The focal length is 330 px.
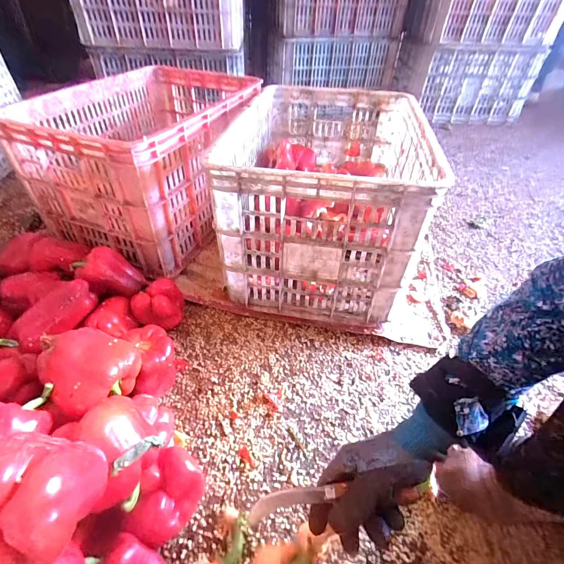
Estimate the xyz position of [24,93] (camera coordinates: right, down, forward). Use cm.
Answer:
(-148.0, -108.5, 186.3)

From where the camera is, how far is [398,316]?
654mm

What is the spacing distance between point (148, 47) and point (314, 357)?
1.175 m

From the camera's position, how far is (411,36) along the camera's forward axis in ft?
4.857

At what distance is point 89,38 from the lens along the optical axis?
1.054m

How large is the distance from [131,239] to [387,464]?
1.875 feet

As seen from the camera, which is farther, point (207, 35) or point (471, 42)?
point (471, 42)

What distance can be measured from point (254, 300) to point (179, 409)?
0.232 meters

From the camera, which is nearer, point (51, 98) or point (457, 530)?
point (457, 530)

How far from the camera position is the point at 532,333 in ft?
1.078

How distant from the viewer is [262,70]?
159.5cm

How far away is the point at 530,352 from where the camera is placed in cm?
33.0

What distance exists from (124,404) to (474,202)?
42.17 inches

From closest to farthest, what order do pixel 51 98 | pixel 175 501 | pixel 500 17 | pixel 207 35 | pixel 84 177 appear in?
pixel 175 501 < pixel 84 177 < pixel 51 98 < pixel 207 35 < pixel 500 17

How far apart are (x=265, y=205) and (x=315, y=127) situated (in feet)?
1.623

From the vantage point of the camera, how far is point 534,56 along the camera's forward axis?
137.6 cm

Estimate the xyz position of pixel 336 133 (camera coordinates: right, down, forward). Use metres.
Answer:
(0.148, -0.400, 0.893)

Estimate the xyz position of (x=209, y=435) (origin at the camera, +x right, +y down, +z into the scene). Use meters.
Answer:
(-0.108, 0.228, 0.487)

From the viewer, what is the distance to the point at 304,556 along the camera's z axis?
1.193ft

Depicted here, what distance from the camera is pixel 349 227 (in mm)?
493

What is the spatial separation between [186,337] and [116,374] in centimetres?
21.4

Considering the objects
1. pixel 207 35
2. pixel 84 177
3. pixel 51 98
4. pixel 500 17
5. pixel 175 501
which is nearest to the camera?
pixel 175 501

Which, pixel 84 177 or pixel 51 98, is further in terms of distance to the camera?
pixel 51 98
